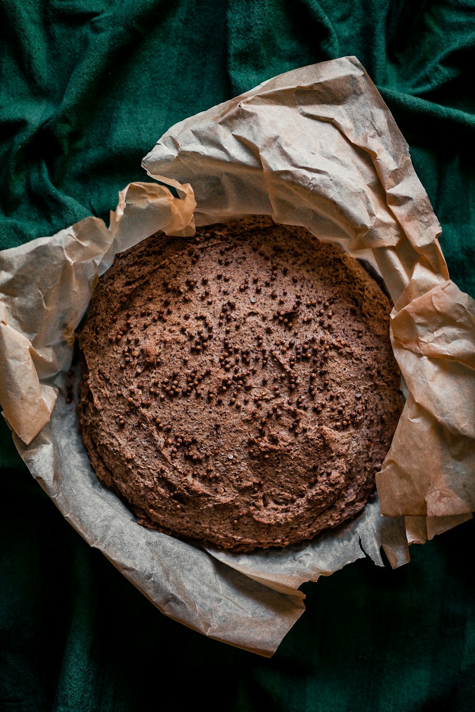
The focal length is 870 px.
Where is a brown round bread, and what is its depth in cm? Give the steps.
Position in the image: (238, 385)
Edges: (176, 237), (304, 539)
Apparent size = √((304 - 176)² + (539 - 237)²) = 328 px
Real size ≈ 20.5 cm
Depth = focal length × real size / apparent size = 870 × 20.5 / 328 = 54.4 cm
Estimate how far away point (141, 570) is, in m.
0.523
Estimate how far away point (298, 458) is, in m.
0.537
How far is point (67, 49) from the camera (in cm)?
60.5
